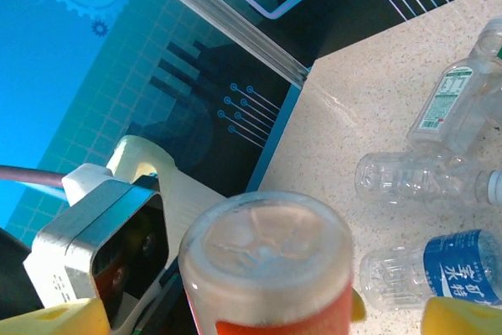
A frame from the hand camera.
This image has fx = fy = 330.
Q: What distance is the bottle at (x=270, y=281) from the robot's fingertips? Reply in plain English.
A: Measured at the fingertips, my distance to the bottle at (x=270, y=281) is 11 millimeters.
